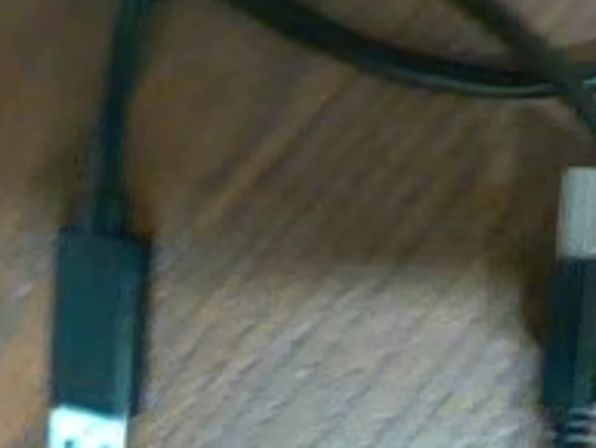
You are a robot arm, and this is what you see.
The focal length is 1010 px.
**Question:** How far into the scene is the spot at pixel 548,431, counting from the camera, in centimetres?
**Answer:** 15.1cm

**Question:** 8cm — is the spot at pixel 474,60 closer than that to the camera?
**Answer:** nope

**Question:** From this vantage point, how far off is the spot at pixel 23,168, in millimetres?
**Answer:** 157mm

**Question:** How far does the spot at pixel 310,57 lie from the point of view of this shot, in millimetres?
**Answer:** 151mm

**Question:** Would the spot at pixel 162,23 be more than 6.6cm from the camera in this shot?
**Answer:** yep

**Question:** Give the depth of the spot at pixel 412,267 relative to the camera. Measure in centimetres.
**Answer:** 15.2cm

